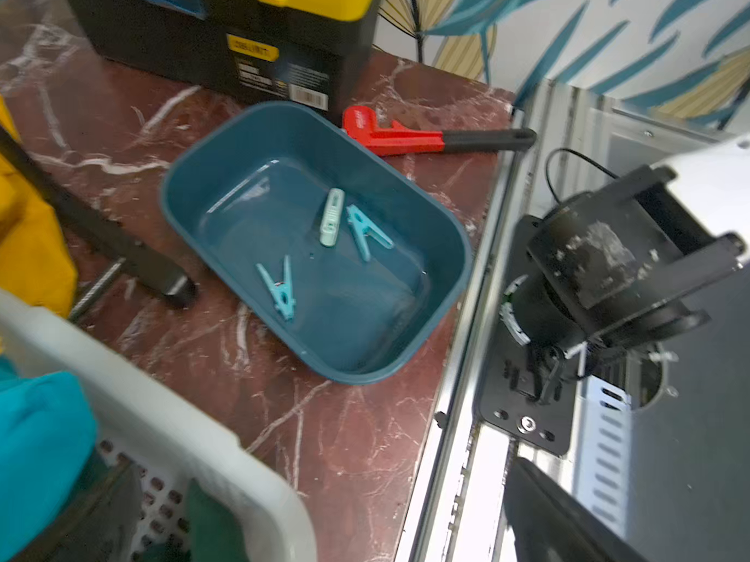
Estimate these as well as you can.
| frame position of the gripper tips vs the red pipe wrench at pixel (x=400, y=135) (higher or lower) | lower |
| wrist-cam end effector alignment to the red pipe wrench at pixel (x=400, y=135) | right by 8.7 centimeters, up by 2.5 centimeters |
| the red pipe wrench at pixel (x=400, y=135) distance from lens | 40.6 centimeters |
